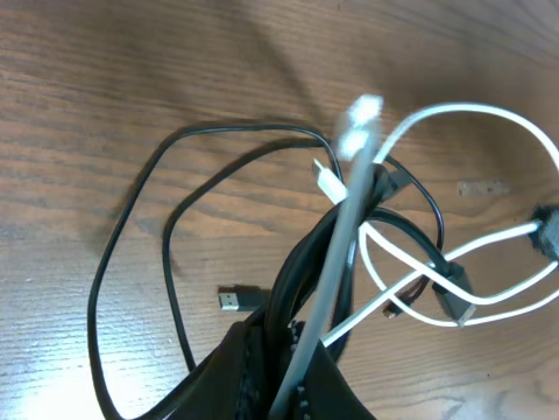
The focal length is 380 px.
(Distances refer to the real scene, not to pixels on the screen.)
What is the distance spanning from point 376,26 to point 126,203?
26.3 cm

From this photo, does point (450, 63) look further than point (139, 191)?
Yes

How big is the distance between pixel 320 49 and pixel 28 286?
27.2cm

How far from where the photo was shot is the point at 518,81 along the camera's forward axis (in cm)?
42.7

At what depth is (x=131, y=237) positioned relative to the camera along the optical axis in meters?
0.250

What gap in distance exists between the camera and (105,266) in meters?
0.243

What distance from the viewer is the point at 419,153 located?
14.25 inches

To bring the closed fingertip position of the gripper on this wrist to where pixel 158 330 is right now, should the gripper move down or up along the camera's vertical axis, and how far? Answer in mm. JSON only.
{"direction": "down", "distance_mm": 49}

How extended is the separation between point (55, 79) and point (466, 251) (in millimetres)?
386

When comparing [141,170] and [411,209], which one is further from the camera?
[411,209]

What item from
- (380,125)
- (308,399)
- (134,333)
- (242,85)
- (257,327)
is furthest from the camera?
(380,125)

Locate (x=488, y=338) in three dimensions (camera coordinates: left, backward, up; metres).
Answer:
(-0.226, -0.410, -0.139)

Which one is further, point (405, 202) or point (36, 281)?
point (405, 202)

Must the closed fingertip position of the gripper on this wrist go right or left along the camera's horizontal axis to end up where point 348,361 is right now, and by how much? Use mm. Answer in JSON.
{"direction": "right", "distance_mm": 63}

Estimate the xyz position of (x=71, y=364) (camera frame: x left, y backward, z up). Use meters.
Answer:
(0.132, -0.235, -0.098)

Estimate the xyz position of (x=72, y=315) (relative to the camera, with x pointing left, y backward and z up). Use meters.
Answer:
(0.131, -0.235, -0.067)

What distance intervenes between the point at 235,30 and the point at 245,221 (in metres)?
0.142

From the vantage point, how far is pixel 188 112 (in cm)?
26.6

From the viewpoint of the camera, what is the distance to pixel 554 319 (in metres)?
0.465

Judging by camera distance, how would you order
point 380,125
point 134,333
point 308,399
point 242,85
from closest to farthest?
point 308,399
point 134,333
point 242,85
point 380,125

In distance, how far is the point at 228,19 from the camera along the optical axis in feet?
0.911

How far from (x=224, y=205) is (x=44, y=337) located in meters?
0.141

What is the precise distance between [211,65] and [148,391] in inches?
9.15

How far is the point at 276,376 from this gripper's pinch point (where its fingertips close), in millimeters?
16

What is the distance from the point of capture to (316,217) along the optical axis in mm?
313

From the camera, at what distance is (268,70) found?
0.292 meters

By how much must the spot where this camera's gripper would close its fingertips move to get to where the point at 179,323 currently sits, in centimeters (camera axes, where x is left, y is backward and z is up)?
(6.8, -17.0, -4.6)
